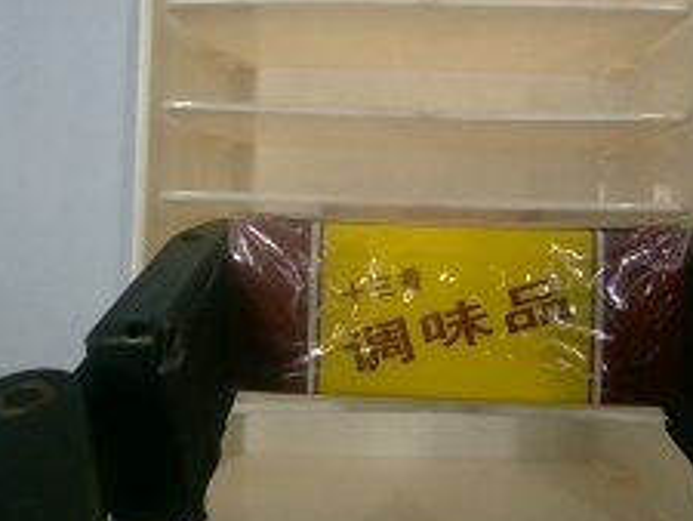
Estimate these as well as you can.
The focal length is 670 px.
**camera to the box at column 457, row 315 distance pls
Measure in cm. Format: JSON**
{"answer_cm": 7.9}

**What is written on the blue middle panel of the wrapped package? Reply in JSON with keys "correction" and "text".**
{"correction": "The middle panel is yellow, not blue.", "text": "十三香 调味品"}

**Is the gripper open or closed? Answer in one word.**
Open

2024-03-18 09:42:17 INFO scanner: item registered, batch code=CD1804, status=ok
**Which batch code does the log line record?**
The batch code recorded is CD1804.

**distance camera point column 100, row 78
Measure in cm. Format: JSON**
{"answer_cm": 22.1}

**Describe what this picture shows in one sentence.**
A black gripper is around a plastic-wrapped yellow and dark red package with Chinese writing, in front of a cream-coloured shelf unit.

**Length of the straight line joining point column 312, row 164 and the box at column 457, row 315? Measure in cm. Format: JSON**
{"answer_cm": 14.1}

